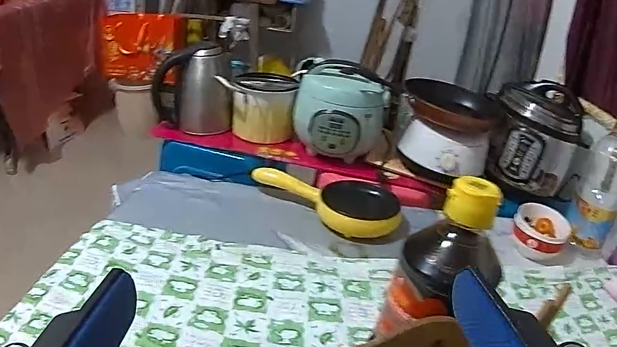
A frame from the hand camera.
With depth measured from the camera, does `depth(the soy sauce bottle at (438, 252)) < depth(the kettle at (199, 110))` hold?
yes
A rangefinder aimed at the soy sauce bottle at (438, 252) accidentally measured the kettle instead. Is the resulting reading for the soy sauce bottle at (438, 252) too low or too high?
too high
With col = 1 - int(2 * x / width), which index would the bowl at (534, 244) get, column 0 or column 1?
column 0
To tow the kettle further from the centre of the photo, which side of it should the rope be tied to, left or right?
left
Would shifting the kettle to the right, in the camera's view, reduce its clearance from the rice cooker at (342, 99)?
yes
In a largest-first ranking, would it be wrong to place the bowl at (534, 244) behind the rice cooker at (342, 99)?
no
